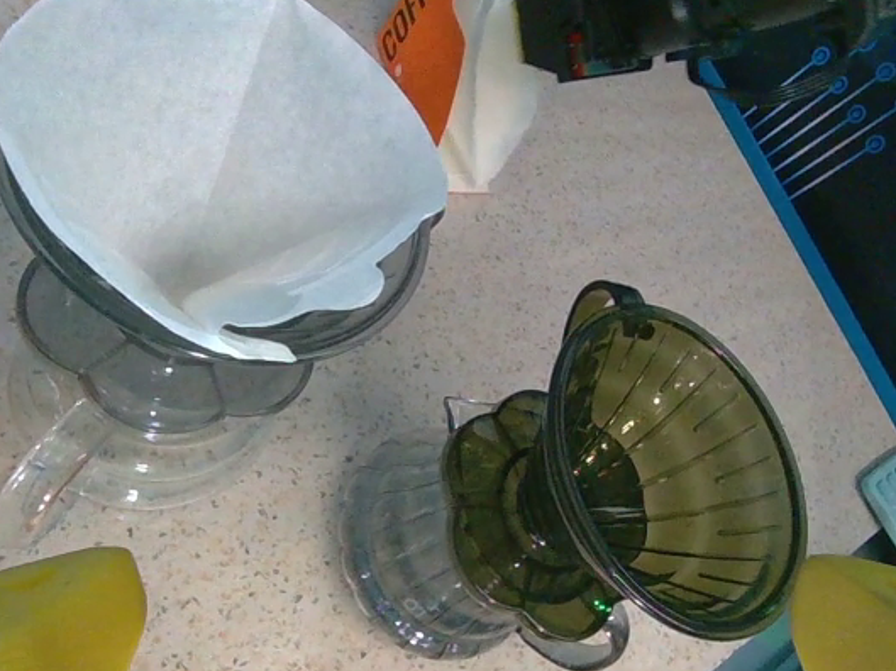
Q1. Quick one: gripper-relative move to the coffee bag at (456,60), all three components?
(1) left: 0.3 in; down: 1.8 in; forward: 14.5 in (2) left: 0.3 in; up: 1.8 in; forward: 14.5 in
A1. 2

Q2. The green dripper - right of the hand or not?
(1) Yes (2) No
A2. 1

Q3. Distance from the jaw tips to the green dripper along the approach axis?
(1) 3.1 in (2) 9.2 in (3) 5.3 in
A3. 3

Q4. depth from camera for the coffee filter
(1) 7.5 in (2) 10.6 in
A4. 1

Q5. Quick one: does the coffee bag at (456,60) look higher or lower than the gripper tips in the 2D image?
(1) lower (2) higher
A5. 2

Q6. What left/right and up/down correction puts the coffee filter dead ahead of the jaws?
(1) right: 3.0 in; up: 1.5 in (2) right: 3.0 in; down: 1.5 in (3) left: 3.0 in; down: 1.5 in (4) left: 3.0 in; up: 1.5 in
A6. 4

